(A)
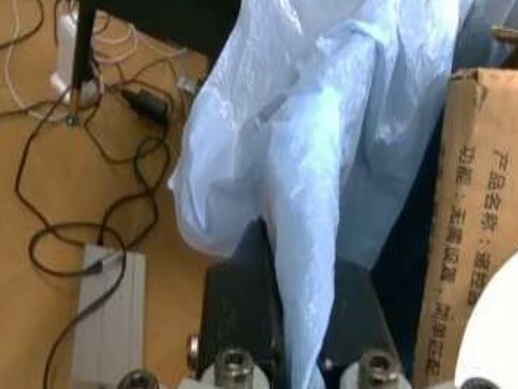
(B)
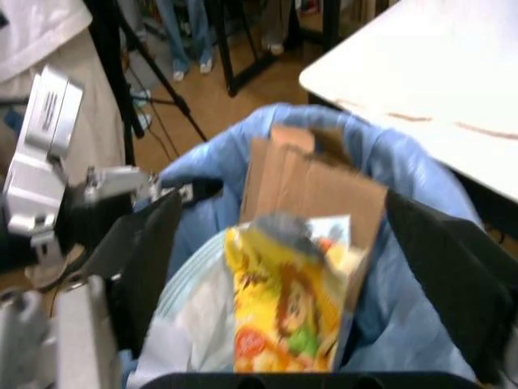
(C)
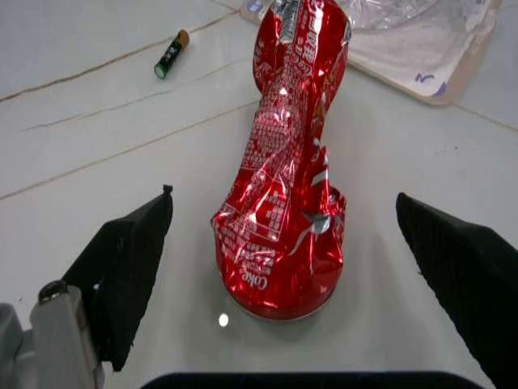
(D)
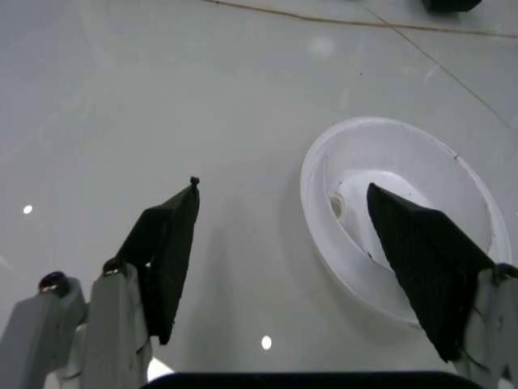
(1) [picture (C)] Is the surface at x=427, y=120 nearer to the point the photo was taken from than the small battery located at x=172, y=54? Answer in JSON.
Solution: {"answer": true}
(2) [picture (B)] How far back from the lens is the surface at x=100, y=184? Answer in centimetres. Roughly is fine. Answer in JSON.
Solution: {"answer_cm": 19}
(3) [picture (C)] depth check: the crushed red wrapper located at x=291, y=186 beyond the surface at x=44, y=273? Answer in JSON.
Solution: {"answer": false}
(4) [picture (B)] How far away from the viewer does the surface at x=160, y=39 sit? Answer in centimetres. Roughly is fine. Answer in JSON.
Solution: {"answer_cm": 263}
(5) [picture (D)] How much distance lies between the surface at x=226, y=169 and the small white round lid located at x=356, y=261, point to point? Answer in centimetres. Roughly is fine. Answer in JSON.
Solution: {"answer_cm": 9}
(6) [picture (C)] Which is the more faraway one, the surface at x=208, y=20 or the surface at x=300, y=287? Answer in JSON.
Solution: {"answer": "surface at x=208, y=20"}
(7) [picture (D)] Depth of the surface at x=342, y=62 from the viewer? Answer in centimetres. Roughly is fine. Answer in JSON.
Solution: {"answer_cm": 22}
